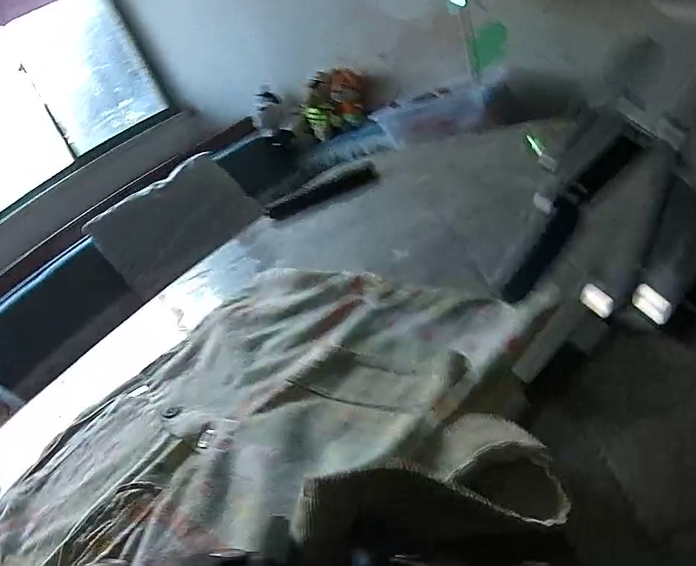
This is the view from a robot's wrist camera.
The point at x=243, y=137 is it farther from camera than the point at x=542, y=252? -> Yep.
Which is closer to the camera if you compare the point at x=107, y=291 and the point at x=290, y=58? -> point at x=107, y=291
The point at x=333, y=163 — depth? (in feet) -> 7.5
Need the camera-distance difference: the point at x=63, y=346 minus the point at x=560, y=454. (in feet) -> 5.2
Not the pixel distance, the real one: how far is the point at x=290, y=58 from the point at x=542, y=252? (in feet) -> 7.8
